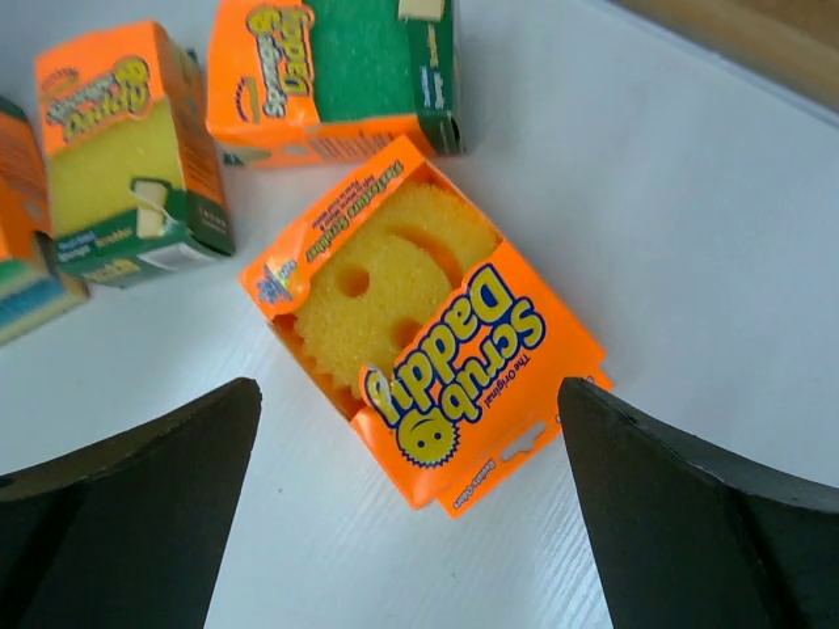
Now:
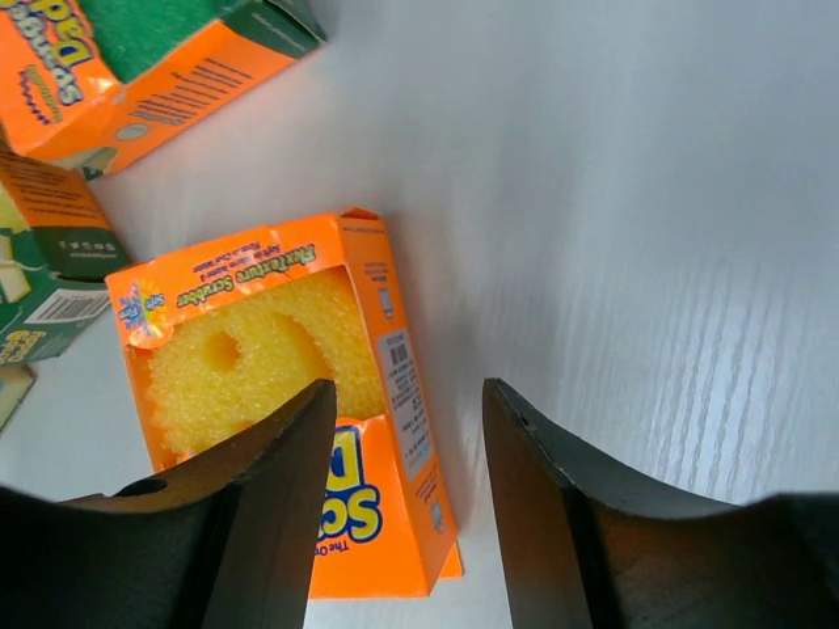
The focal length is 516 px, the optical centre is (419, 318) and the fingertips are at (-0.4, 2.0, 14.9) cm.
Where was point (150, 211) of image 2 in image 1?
[265, 208]
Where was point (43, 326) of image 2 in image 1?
[143, 264]
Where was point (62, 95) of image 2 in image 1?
[267, 107]
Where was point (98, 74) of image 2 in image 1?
[306, 107]
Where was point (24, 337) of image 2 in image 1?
[125, 266]
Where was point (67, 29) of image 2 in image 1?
[295, 68]
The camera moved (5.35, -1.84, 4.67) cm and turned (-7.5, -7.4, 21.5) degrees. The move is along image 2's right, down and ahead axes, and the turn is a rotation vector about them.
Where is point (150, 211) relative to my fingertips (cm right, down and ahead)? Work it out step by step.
Match in image 1: (265, 208)
Lens distortion: small
Corrected for the turn = (265, 208) rotated by (7.5, 7.4, -21.5) degrees = (289, 194)
Disparity in x = 289 - 150 = 139 px
Pixels from centre = 289 - 419 = -130 px
Depth = (focal length * move right - pixels from centre * move ahead) / disparity = (516 * 5.35 - (-130) * 4.67) / 139 = (2760.6 - (-607.1)) / 139 = 3367.7 / 139 = 24.2 cm
Right of the camera ≈ -12.8 cm
Down from the camera ≈ -5.1 cm
From the fingertips = (right, down, depth) - fingertips = (-12.8, -5.1, 24.2) - (-0.4, 2.0, 14.9) = (-12.4, -7.1, 9.3) cm
If I closed now, would that point be between the fingertips? no
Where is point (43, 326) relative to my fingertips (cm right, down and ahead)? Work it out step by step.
Match in image 1: (143, 264)
Lens distortion: small
Corrected for the turn = (143, 264) rotated by (7.5, 7.4, -21.5) degrees = (208, 290)
Disparity in x = 208 - 43 = 165 px
Pixels from centre = 208 - 419 = -211 px
Depth = (focal length * move right - pixels from centre * move ahead) / disparity = (516 * 5.35 - (-211) * 4.67) / 165 = (2760.6 - (-985.37)) / 165 = 3745.97 / 165 = 22.7 cm
Right of the camera ≈ -16.8 cm
Down from the camera ≈ 0.4 cm
From the fingertips = (right, down, depth) - fingertips = (-16.8, 0.4, 22.7) - (-0.4, 2.0, 14.9) = (-16.4, -1.6, 7.8) cm
If I closed now, would that point be between the fingertips? no
